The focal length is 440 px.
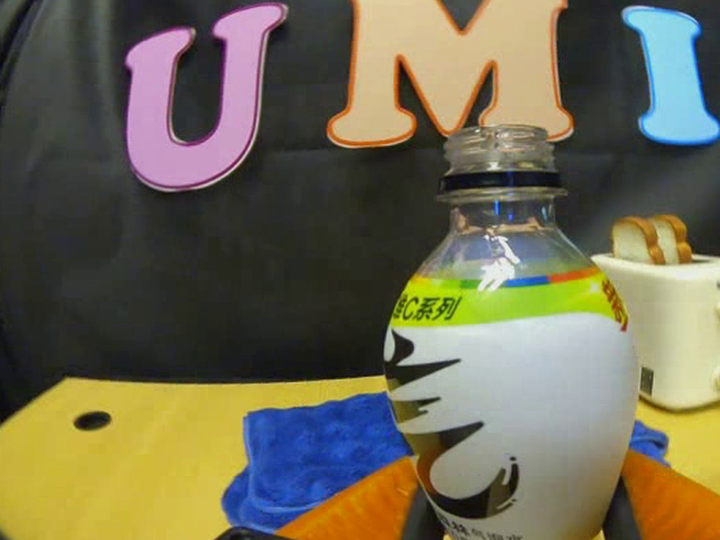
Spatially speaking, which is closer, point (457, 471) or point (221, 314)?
point (457, 471)

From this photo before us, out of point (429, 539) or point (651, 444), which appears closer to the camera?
point (429, 539)

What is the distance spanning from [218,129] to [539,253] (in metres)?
0.663

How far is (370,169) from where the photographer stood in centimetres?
62.5

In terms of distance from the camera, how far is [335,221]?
2.112ft

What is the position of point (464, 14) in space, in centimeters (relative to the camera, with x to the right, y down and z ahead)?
(12.6, -45.9, 57.3)

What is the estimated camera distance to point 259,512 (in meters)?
0.264

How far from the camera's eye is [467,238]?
0.321 feet

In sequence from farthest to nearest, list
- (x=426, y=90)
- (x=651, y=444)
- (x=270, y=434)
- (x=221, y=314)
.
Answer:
(x=221, y=314) > (x=426, y=90) > (x=270, y=434) > (x=651, y=444)

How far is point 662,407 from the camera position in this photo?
355 mm

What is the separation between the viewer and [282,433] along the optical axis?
34.8 centimetres

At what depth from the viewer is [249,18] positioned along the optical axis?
0.605 m

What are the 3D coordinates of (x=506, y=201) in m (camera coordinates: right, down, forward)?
(0.034, -0.018, 0.096)

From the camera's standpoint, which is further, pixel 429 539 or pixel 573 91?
pixel 573 91

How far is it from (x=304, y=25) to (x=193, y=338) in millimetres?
576

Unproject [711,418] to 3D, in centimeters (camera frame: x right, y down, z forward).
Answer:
(32.2, 17.6, 30.0)

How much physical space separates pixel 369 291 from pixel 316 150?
0.249m

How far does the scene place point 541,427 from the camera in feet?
0.255

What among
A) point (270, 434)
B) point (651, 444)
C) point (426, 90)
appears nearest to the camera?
point (651, 444)

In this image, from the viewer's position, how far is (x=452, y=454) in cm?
8.8

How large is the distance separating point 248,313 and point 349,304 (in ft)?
0.541

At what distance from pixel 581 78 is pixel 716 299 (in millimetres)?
488

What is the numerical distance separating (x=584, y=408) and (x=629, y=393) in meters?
0.016
